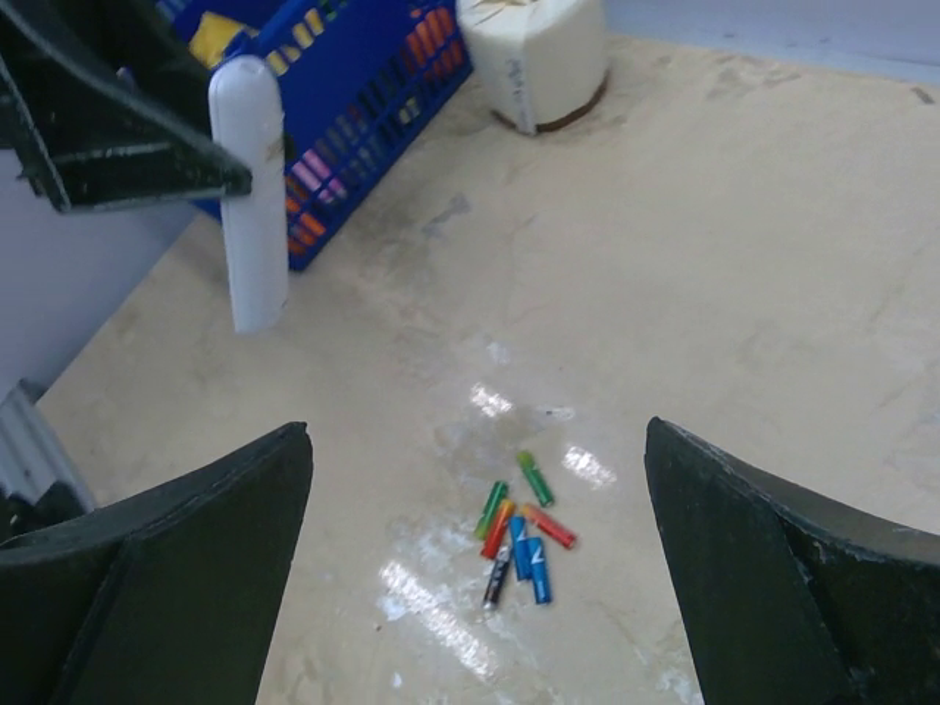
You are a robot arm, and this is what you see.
gripper advance to level with the green battery at (530,469) ... 13 cm
sideways alignment to the green battery at (530,469) ... 4 cm to the right
